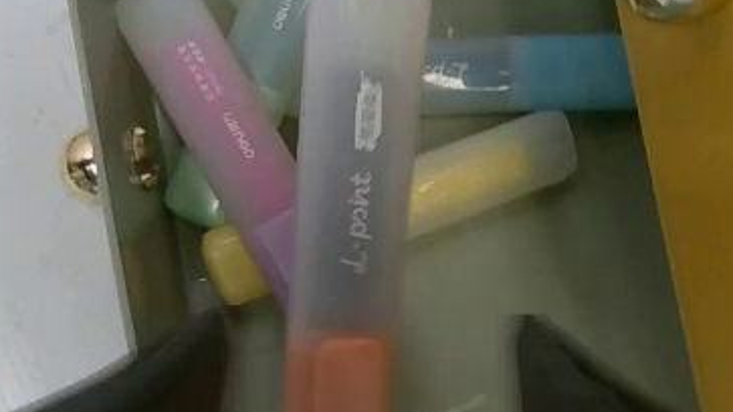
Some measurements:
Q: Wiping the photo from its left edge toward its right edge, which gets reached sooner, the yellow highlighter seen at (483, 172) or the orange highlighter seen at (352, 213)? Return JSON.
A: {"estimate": "the orange highlighter"}
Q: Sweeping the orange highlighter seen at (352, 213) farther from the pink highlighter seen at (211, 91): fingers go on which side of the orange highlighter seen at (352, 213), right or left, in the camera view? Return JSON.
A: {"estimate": "left"}
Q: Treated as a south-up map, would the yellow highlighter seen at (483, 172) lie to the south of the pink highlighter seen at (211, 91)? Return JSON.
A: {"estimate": "no"}
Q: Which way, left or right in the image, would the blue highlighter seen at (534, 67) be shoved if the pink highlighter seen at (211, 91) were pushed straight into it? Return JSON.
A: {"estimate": "right"}
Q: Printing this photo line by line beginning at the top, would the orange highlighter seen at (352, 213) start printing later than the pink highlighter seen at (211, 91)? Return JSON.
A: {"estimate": "yes"}
